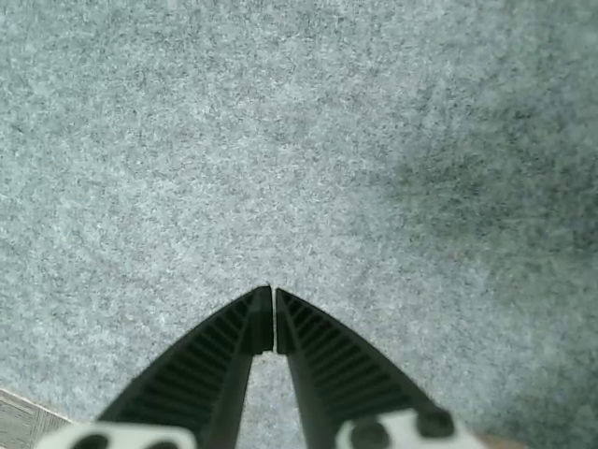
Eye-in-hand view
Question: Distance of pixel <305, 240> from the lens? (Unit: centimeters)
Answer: around 19.3 cm

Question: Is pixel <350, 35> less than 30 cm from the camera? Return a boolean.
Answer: true

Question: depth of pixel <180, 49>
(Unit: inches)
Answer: around 7.1 in

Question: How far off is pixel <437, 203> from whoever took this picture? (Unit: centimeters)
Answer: around 18.0 cm

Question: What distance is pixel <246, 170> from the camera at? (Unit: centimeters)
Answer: around 19.1 cm

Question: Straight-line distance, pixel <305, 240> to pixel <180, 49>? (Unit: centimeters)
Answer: around 9.8 cm

